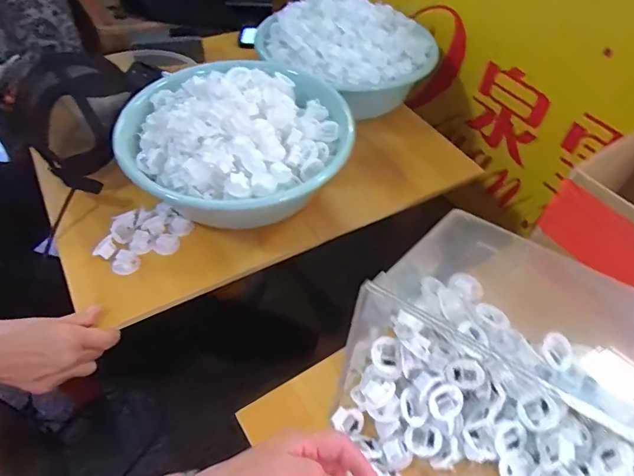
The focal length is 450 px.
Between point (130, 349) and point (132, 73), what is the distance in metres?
0.492

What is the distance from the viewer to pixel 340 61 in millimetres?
685

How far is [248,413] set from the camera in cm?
45.4

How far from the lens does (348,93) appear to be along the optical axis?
680 mm

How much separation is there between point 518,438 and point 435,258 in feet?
0.577

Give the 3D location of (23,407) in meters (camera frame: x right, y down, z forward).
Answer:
(-0.494, 0.286, 0.763)

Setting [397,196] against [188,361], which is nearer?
[397,196]

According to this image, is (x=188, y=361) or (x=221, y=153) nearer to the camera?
(x=221, y=153)

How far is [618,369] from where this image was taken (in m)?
0.397

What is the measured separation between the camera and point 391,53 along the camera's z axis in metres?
0.689

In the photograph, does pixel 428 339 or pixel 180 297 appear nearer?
pixel 428 339

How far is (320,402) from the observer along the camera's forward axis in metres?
0.477

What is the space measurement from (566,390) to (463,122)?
22.88 inches

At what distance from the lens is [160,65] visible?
2.622 ft

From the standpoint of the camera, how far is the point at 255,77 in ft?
1.939

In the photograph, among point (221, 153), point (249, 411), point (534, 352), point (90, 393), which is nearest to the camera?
point (534, 352)

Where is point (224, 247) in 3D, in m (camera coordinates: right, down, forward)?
(-0.117, 0.012, 0.575)

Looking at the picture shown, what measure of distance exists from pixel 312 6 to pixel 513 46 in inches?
42.83

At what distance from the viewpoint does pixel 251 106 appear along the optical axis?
1.818 ft

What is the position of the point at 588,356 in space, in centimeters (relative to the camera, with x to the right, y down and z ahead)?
(24.4, 10.6, 40.7)

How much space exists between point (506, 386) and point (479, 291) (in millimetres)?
90

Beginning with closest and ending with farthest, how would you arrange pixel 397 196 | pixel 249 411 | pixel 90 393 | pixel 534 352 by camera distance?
pixel 534 352, pixel 249 411, pixel 397 196, pixel 90 393

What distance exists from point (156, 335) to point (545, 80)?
5.166ft
